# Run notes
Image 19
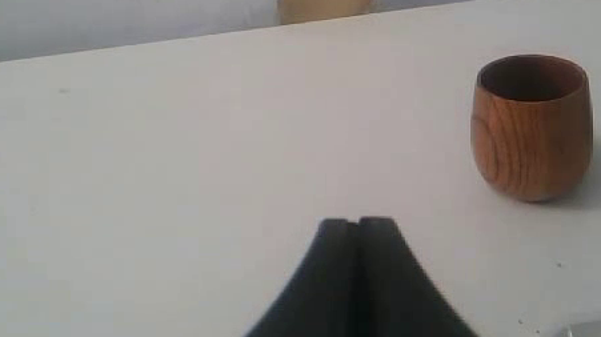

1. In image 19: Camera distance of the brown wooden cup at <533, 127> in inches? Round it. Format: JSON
{"value_in": 15}
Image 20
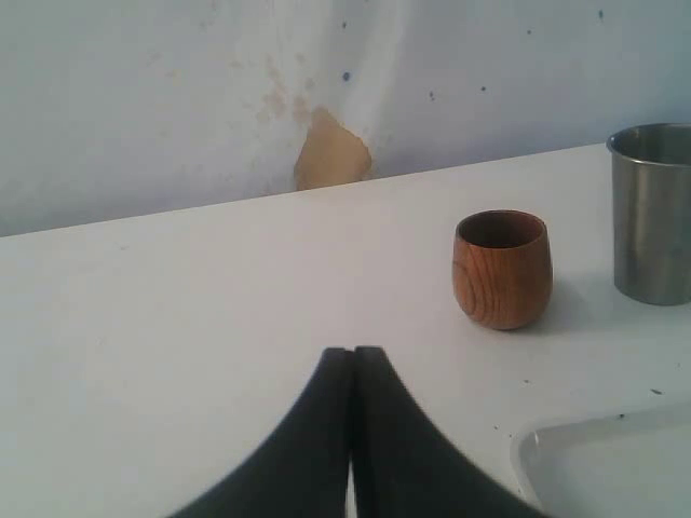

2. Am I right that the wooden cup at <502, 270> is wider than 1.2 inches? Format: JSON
{"value": true}
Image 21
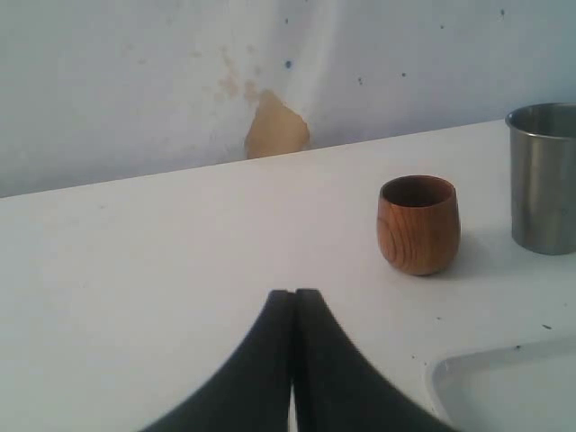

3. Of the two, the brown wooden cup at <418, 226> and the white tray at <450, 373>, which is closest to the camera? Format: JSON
{"value": "white tray"}
